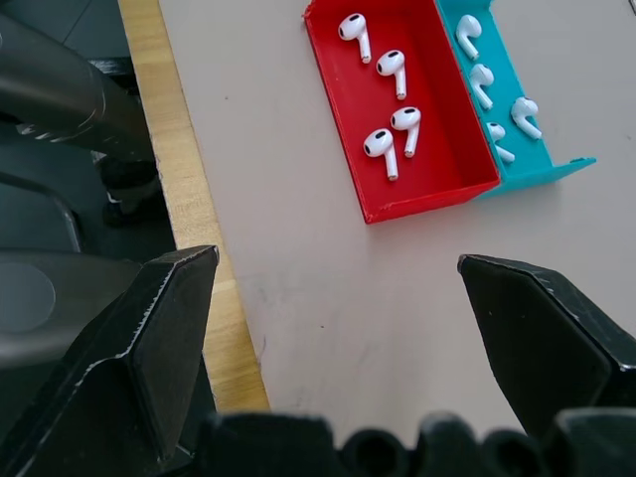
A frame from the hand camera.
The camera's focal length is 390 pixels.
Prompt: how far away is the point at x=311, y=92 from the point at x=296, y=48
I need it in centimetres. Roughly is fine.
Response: 3cm

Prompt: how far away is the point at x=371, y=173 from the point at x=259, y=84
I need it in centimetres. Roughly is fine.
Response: 9cm

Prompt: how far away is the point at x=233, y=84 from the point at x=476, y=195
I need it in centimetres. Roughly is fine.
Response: 16cm

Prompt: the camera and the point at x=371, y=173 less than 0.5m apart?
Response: yes

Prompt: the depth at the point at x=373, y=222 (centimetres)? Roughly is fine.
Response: 23cm

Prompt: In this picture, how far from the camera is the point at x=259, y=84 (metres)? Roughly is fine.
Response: 0.24m

